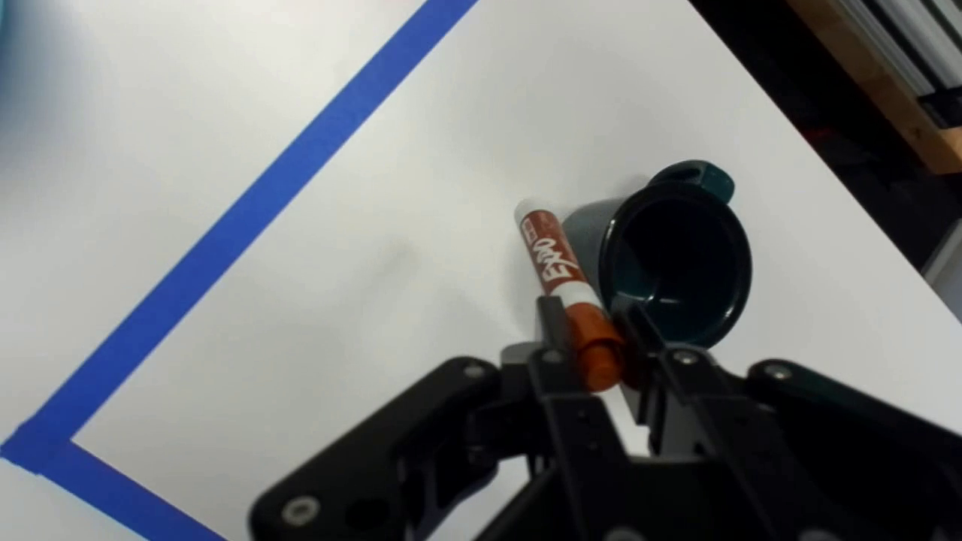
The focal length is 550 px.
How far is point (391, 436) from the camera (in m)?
0.10
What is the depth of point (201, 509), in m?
0.34
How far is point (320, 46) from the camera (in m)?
0.35
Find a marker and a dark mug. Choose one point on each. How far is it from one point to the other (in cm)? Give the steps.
Marker: at (596, 339), depth ≈ 14.9 cm
Dark mug: at (659, 241), depth ≈ 36.3 cm
Offset across the image ≈ 9.3 cm
Depth offset = 36.3 − 14.9 = 21.4 cm
Distance = √(offset across the image² + depth offset²) = √(9.3² + 21.4²) = 23.3 cm
